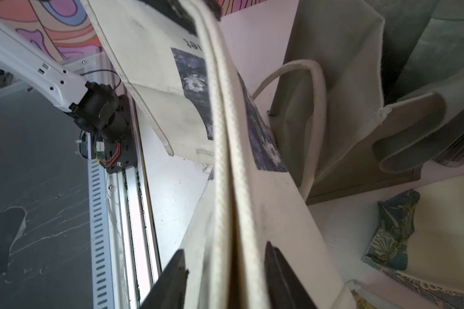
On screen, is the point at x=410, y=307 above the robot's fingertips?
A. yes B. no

B. no

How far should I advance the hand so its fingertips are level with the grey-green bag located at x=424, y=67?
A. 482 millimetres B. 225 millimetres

B. 225 millimetres

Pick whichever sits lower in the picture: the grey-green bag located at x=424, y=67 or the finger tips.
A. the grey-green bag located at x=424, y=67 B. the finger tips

B. the finger tips

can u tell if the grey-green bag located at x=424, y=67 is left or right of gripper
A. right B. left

A. right

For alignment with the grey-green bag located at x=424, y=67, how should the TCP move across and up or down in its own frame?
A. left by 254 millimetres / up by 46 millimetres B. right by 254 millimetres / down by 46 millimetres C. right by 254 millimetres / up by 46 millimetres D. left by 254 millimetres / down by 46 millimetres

C. right by 254 millimetres / up by 46 millimetres

